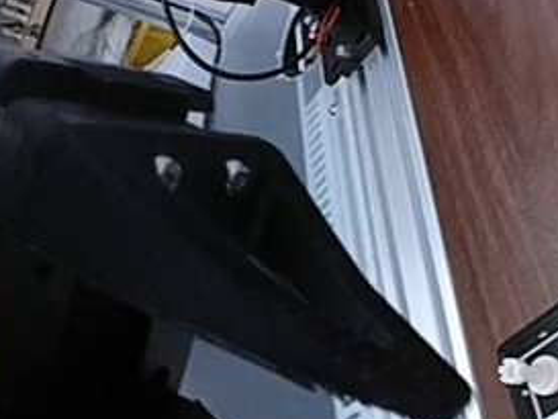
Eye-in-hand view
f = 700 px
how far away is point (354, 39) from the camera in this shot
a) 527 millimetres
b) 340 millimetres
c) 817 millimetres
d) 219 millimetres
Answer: a
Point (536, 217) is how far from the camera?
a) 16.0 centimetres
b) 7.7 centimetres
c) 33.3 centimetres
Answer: c
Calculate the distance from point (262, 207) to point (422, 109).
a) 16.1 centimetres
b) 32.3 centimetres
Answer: b
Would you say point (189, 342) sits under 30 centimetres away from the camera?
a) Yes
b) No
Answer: a
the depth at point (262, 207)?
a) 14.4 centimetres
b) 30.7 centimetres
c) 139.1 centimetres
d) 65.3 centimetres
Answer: a
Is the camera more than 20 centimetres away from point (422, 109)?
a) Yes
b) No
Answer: a
